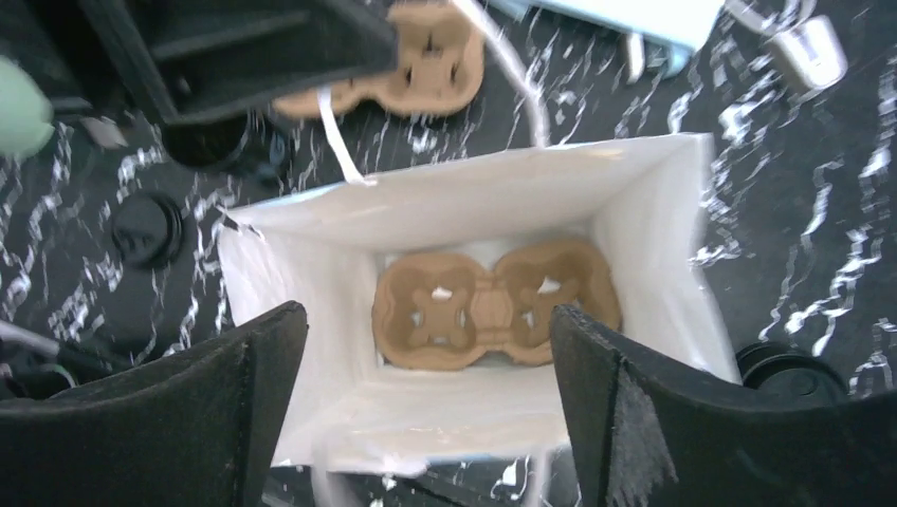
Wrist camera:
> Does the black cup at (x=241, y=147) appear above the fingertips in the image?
Yes.
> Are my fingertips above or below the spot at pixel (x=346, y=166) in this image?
In the image, the fingertips are below the spot at pixel (x=346, y=166).
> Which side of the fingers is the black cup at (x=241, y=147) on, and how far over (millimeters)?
About 172 millimeters left, I think.
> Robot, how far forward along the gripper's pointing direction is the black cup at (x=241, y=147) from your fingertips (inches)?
Still 10.0 inches.
